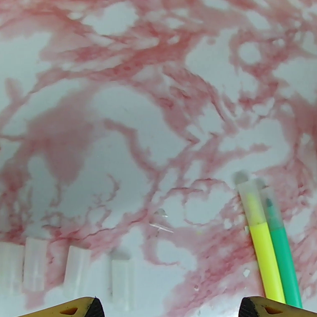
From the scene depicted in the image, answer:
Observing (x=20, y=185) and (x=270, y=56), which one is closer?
(x=20, y=185)

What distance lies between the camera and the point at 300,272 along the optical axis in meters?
0.22

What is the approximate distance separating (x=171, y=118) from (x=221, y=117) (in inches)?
1.74

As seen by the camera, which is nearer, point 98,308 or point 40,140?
point 98,308

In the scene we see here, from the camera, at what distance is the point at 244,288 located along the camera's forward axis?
0.668 ft

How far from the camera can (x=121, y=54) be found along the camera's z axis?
0.22 meters

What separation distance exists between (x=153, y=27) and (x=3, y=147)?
163mm

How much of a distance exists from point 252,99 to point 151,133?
0.10 meters

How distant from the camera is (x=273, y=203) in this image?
211 millimetres

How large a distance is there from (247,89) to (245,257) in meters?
0.15

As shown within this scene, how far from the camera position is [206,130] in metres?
0.23

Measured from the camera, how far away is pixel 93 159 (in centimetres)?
19.9

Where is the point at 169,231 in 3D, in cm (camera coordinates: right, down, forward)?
(0.8, 5.3, 20.0)

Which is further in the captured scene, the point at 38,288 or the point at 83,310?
the point at 38,288

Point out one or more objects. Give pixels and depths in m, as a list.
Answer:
- yellow pen (266, 257): 0.202 m
- green pen (285, 262): 0.204 m

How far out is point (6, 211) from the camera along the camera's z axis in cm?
17.5

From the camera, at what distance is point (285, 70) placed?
0.869 feet

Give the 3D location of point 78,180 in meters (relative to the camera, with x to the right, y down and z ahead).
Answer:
(-0.057, 0.015, 0.193)
